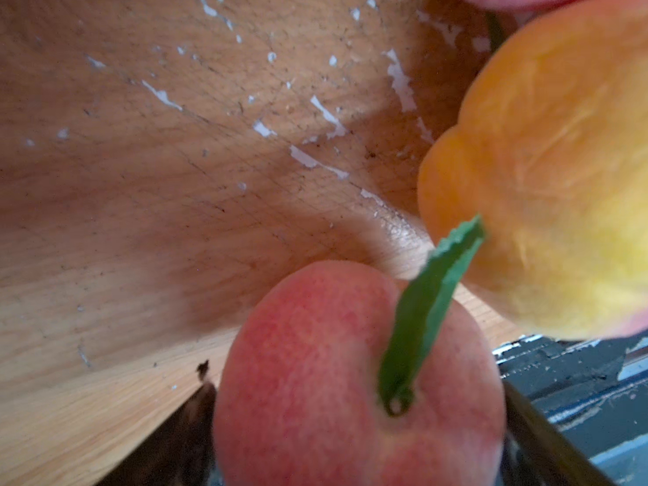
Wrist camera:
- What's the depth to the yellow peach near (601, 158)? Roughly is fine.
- 5 centimeters
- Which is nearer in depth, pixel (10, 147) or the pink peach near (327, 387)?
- the pink peach near (327, 387)
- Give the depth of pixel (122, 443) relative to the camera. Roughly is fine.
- 14 centimeters
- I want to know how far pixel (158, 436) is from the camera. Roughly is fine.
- 8 centimeters
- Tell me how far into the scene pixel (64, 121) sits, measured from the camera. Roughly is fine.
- 9 centimeters
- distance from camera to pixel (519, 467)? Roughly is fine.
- 8 centimeters
